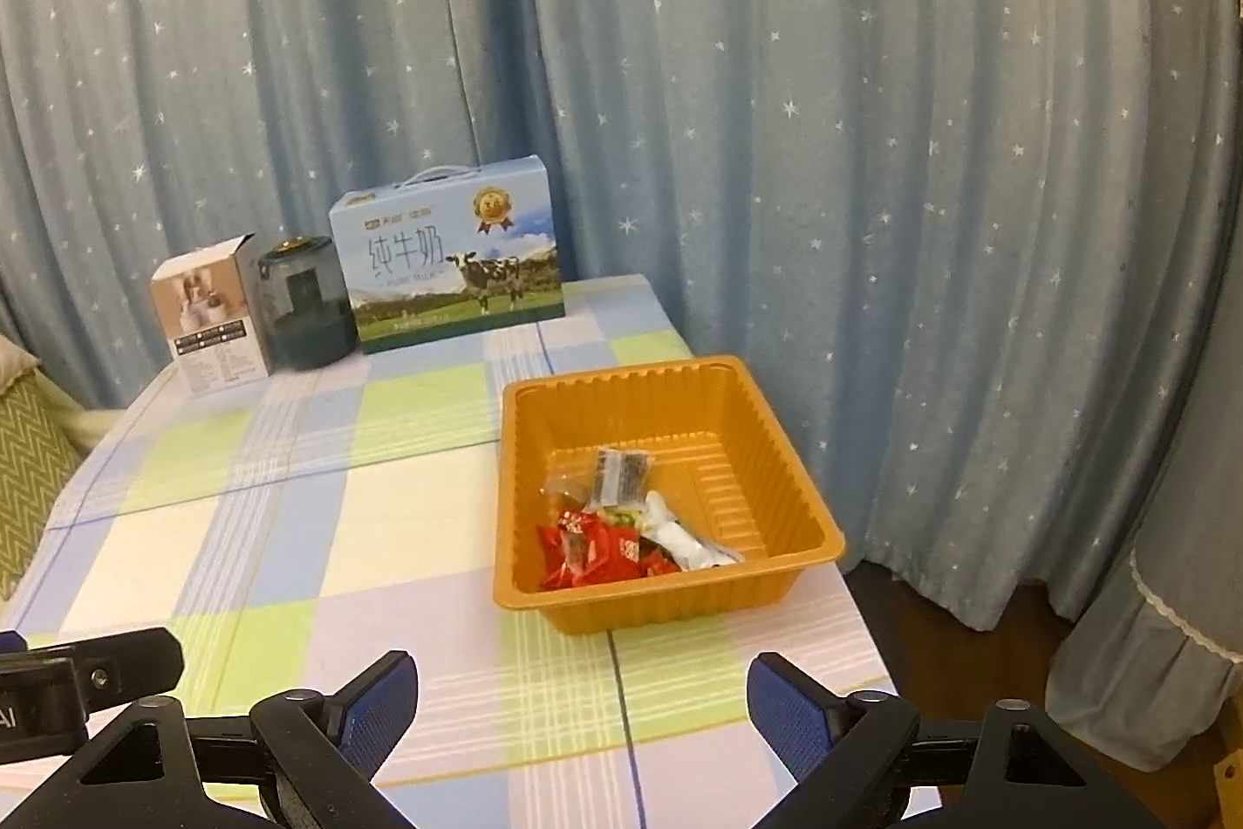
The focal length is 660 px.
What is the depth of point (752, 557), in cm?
47.2
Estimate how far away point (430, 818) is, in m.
0.338
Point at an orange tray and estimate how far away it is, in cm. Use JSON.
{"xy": [727, 467], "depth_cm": 55.8}
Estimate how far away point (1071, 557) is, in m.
1.161
